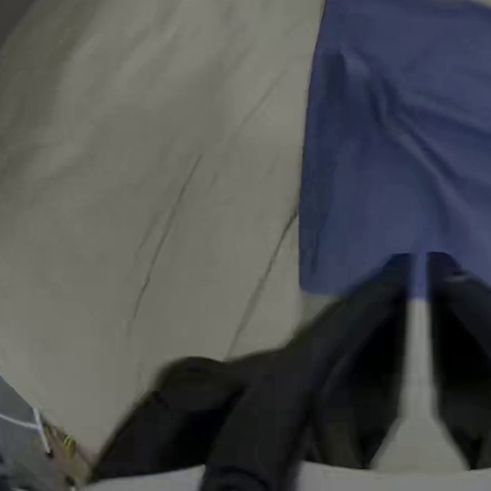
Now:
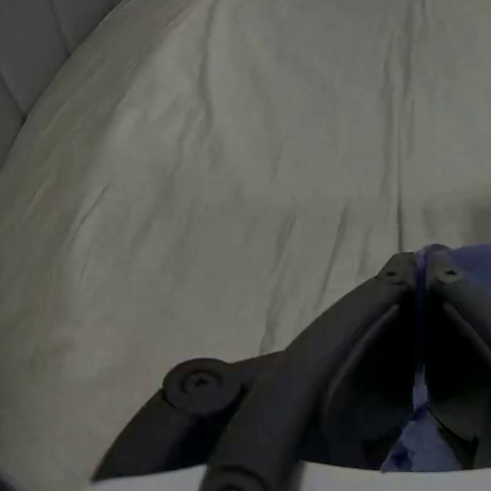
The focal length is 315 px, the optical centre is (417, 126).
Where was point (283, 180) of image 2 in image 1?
[271, 11]
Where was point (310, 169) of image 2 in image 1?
[300, 5]
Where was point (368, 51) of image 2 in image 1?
out of view
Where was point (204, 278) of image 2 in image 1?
[172, 86]
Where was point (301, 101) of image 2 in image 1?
out of view
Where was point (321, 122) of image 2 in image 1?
out of view
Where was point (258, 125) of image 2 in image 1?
out of view
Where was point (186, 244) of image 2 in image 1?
[165, 58]
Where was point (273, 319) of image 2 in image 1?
[222, 128]
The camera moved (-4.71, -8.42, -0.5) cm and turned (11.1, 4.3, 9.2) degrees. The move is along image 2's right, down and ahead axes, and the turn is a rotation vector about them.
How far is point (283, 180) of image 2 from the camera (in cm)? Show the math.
In image 1: (271, 11)
Lens distortion: too large to triangulate
Estimated depth ≈ 28.1 cm
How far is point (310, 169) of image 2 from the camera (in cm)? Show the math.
In image 1: (300, 5)
Lens distortion: too large to triangulate
Estimated depth ≈ 29.6 cm
